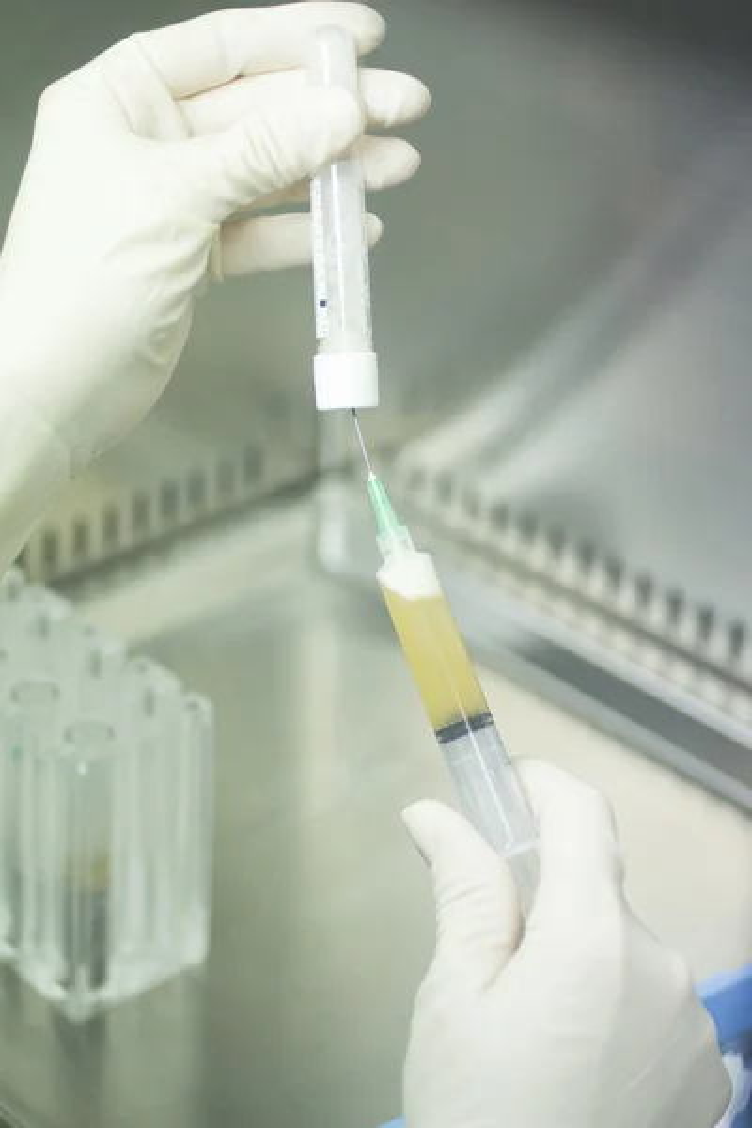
What's the z-distance of the syringe at x=454, y=694 from the camera?
73.6cm.
which is deeper the spot at pixel x=736, y=93 or the spot at pixel x=438, y=841
The spot at pixel x=736, y=93.
Camera distance of the spot at pixel x=44, y=254?
75.6cm.
What depth would a depth sensor at the camera report for the spot at pixel x=720, y=916?
95.3cm.
